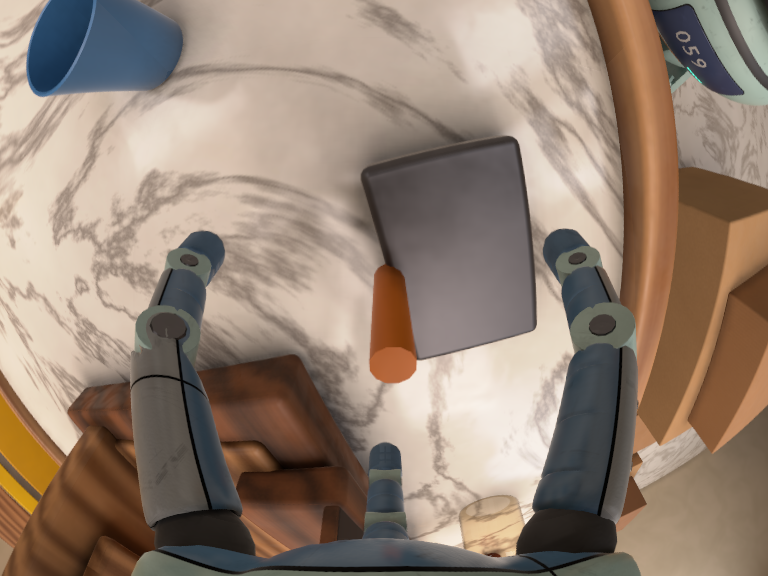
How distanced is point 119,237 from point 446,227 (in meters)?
0.252

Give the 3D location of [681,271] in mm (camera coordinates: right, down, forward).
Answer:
(842, -47, 628)

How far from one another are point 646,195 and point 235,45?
0.286 meters

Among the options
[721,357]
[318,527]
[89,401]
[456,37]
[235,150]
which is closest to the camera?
[456,37]

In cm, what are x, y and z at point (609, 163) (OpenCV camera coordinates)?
(16.0, -8.9, 17.6)

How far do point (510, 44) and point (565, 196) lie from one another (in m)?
0.108

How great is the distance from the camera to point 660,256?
6.88 inches

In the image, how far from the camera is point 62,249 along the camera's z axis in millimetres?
199

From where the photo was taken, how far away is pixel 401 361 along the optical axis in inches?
4.52

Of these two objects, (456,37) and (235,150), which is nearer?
(456,37)

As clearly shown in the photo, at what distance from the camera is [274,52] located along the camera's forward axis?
5.87 inches

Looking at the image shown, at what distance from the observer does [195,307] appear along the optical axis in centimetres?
8.0

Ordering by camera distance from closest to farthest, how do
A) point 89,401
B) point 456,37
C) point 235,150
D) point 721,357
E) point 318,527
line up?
point 456,37
point 235,150
point 318,527
point 89,401
point 721,357

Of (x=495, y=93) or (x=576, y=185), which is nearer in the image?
(x=495, y=93)

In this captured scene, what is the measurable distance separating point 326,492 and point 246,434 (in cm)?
7.4

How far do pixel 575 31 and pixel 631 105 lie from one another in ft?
0.203

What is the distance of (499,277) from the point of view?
0.182 metres

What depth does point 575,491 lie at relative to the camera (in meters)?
0.040

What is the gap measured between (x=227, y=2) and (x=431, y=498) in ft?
1.749

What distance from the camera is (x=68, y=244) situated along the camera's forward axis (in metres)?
0.197

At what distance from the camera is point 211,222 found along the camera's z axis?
19.6cm

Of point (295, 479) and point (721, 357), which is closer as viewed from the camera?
point (295, 479)

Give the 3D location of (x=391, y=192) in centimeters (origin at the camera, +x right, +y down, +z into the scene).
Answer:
(0.4, -5.0, 16.1)
